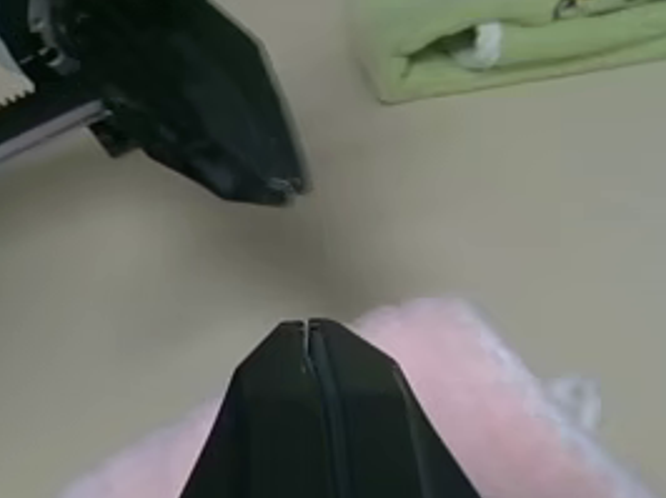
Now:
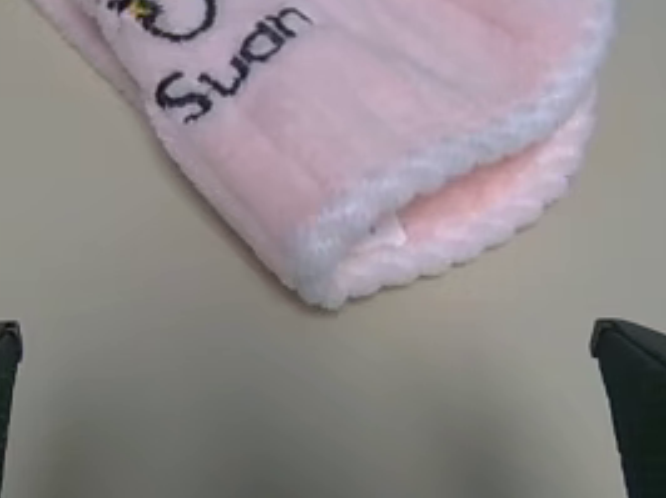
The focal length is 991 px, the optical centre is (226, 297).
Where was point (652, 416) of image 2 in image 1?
on the gripper
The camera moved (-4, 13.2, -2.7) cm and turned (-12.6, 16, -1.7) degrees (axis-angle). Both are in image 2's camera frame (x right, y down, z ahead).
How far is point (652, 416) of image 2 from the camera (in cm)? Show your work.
Match in image 1: it moves with the camera, so can't triangulate
Depth ~ 11.1 cm
